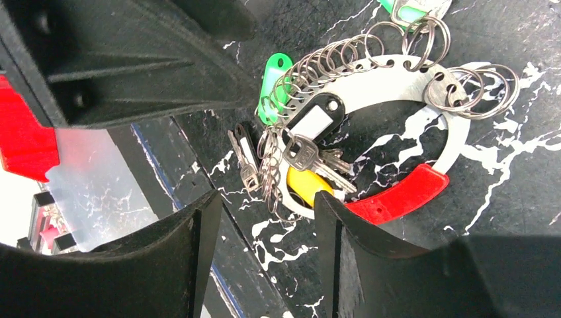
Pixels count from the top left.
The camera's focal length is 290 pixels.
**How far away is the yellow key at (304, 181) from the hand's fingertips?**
5.1 centimetres.

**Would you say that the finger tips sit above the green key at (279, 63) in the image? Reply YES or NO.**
NO.

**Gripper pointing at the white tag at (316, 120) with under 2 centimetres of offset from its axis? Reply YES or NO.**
NO.

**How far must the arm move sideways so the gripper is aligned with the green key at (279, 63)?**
Right: 0.8 centimetres.

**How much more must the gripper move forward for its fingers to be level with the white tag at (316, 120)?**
4.8 centimetres.

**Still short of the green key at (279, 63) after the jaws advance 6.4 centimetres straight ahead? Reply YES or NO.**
YES.

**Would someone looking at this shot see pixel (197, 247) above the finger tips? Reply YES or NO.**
NO.

